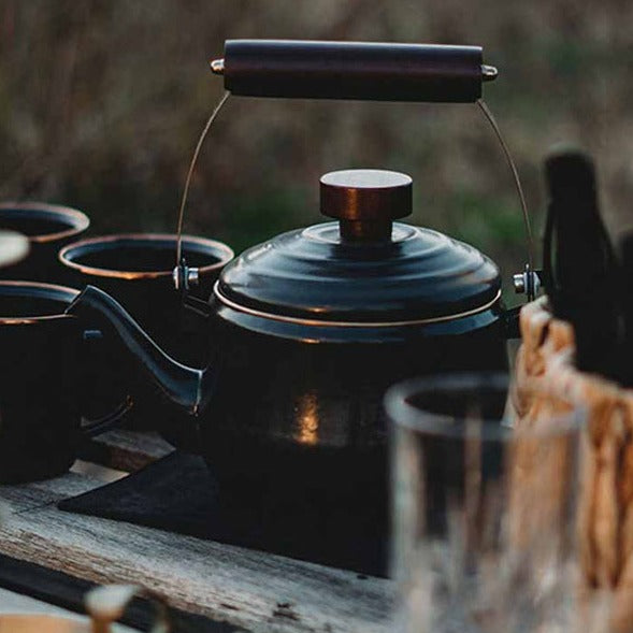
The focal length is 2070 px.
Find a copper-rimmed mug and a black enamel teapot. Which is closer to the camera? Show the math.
Copper-rimmed mug: pixel (149, 300), depth: about 123.6 cm
Black enamel teapot: pixel (329, 296), depth: about 104.4 cm
Comparison: 104.4 < 123.6
Closer to the camera: black enamel teapot
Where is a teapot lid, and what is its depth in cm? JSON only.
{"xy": [361, 264], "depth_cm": 106.0}
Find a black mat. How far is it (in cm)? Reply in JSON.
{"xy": [242, 516], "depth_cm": 110.5}
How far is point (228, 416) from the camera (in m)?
1.06
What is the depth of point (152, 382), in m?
1.10
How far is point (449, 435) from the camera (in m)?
0.80
